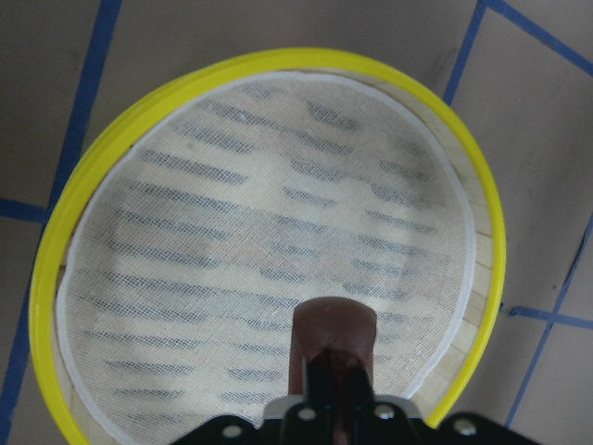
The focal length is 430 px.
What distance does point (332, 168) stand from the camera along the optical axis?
0.219 metres

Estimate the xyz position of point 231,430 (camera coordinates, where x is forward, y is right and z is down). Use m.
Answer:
(0.104, -0.017, 0.051)

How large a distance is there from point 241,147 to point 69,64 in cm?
11.8

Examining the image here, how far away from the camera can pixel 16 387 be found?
0.265 meters

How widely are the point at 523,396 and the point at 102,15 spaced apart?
0.534 m

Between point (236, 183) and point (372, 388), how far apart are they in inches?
4.47

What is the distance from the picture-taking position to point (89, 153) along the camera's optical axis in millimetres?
155

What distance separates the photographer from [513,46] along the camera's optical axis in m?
0.351

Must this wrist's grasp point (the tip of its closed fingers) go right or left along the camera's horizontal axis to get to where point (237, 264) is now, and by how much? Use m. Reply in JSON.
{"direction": "left", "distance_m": 0.043}

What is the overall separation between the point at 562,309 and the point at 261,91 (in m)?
0.440

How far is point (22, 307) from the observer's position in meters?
0.255

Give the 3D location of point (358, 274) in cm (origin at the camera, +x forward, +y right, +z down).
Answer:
(24.0, 3.2, 3.0)

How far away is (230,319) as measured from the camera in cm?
21.9

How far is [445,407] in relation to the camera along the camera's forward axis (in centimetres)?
23.9

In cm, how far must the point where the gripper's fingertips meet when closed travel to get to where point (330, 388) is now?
3.4

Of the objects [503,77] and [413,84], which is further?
[503,77]

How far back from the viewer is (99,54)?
238 millimetres

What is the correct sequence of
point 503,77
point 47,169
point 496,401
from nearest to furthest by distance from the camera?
1. point 47,169
2. point 503,77
3. point 496,401

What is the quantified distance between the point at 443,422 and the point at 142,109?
139 mm

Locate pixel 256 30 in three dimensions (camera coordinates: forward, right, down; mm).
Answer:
(268, -28, -120)

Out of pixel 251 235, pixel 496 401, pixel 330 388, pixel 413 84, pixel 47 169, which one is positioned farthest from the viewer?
pixel 496 401

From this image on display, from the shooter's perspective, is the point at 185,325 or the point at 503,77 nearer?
the point at 185,325

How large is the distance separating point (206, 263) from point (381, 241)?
0.097 meters

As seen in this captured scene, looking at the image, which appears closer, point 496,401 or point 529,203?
point 529,203

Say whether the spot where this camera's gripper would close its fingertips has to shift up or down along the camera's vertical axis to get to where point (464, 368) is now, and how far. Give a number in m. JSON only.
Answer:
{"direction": "down", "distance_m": 0.024}

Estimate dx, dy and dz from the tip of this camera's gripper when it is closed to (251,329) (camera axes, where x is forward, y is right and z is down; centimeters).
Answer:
(6.3, -3.7, -0.2)

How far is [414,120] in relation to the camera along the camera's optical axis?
0.703 feet
